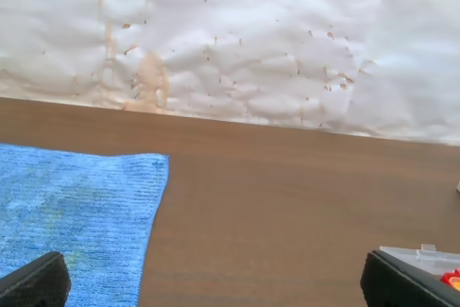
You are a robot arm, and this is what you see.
sideways offset the blue cloth located at (13, 203) vs gripper
=> Left 9.2 inches.
What is the forward (approach-axis) distance from the jaw tips to the blue cloth located at (13, 203)?
=> 7.9 inches.
